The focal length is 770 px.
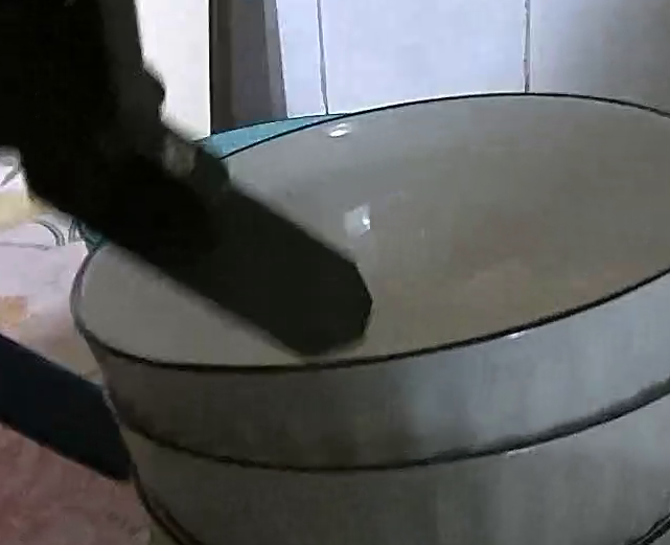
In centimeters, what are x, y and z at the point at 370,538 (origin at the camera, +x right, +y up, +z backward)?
(0.4, -3.5, -10.0)

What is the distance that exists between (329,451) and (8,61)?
66 mm

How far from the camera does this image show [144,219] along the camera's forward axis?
10.8 centimetres

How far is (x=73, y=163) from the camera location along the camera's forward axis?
4.01 inches

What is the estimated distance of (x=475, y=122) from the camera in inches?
6.73

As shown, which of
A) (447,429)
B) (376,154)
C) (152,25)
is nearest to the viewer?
(447,429)

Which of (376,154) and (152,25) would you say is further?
(152,25)

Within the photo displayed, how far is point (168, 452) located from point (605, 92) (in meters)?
0.36

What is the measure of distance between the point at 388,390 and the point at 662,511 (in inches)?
2.07

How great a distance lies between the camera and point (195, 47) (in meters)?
0.52

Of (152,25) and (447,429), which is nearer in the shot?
(447,429)

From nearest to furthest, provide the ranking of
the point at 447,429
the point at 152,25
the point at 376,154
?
the point at 447,429, the point at 376,154, the point at 152,25

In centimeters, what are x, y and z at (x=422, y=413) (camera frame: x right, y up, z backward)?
(1.0, -1.6, -9.0)

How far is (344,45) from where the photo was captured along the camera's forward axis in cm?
50.6

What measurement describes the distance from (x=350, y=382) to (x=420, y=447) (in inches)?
0.49

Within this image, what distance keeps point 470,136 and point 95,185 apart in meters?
0.09

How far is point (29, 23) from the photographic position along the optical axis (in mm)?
93

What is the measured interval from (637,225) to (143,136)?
9.3cm

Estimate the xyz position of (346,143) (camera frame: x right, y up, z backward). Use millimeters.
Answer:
(2, 29, -179)

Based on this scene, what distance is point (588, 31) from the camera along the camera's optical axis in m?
0.39

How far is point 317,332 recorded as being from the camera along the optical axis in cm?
12.2

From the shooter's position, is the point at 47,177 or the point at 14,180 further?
the point at 14,180

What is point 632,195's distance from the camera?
0.473ft
